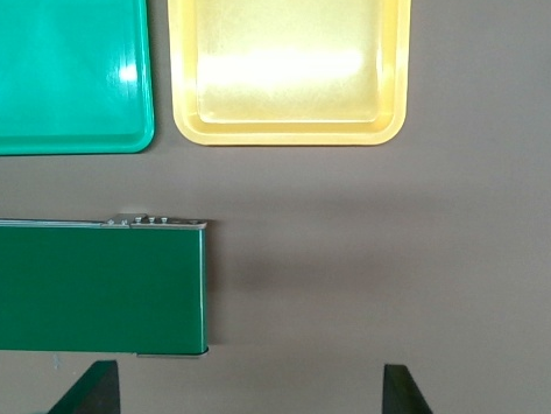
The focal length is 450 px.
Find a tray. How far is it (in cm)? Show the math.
Pixel: (288, 19)
Edge pixels: (170, 36), (408, 36)
Size in the image = 408 - 170 = 238 px
Physical size ≈ 26.3 cm
Depth = focal length * physical size / size in the image = 450 * 26.3 / 238 = 49.7 cm
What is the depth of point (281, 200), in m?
0.556
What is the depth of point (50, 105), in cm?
53.7
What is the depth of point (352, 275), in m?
0.573
